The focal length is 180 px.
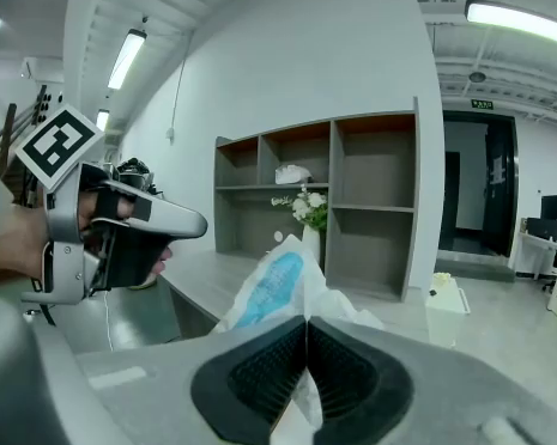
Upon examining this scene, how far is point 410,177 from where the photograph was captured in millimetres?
462

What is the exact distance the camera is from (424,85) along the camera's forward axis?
393mm

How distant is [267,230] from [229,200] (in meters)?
0.270

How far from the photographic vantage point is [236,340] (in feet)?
0.243

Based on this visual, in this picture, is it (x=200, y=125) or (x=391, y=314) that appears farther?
(x=200, y=125)

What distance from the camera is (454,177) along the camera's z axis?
2.307m

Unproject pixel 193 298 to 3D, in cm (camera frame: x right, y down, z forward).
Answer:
(-25.2, 21.6, 49.1)

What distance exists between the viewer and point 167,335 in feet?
2.738

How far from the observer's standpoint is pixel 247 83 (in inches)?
34.04

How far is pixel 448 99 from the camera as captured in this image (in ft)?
5.245

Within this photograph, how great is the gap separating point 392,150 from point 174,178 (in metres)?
1.602

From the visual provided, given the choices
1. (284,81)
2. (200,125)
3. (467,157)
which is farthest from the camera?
(467,157)

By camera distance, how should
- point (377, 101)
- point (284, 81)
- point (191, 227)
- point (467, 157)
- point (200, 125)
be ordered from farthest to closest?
point (467, 157) > point (200, 125) > point (284, 81) > point (377, 101) > point (191, 227)

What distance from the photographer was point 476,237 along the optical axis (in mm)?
2135

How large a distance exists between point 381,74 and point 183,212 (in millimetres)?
745

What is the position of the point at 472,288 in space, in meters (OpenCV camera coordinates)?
(2.389, 0.839, 1.386)

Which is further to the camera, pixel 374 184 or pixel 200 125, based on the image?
pixel 200 125

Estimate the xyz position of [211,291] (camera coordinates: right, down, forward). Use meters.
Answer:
(-0.213, 0.211, 0.540)

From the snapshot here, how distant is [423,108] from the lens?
1.349 feet

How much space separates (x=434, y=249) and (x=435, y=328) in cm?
52.2

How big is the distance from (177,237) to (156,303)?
1355 mm

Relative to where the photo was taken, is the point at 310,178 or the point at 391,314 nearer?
the point at 391,314

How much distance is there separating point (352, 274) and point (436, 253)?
0.305 m
